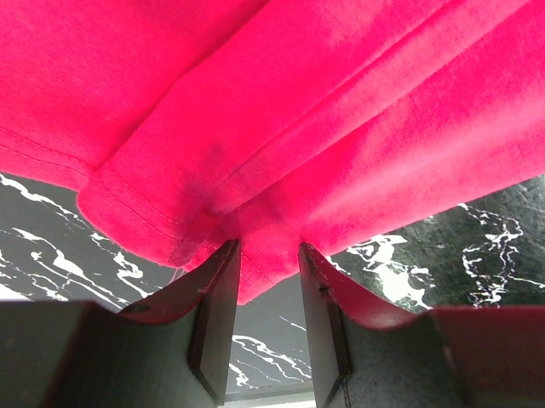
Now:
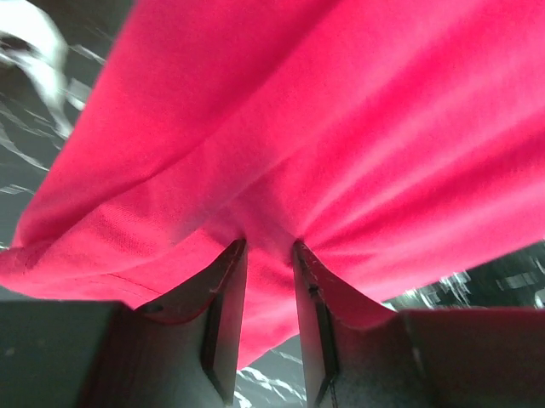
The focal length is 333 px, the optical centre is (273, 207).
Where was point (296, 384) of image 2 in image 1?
[300, 360]
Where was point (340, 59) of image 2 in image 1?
out of view
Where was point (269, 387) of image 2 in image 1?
[270, 359]
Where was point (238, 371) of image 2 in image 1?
[240, 342]
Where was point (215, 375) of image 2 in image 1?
on the gripper
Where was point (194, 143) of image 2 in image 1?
[233, 30]
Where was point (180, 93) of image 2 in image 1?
out of view
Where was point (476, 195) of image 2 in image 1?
out of view
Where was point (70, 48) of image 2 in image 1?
out of view
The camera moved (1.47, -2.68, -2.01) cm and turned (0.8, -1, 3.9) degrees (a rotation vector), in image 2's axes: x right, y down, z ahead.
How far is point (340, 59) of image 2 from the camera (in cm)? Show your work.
In image 1: out of view, so can't triangulate
Estimated depth ≈ 9.2 cm
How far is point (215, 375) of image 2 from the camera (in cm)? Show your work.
In image 1: it moves with the camera, so can't triangulate
Estimated depth ≈ 7.1 cm
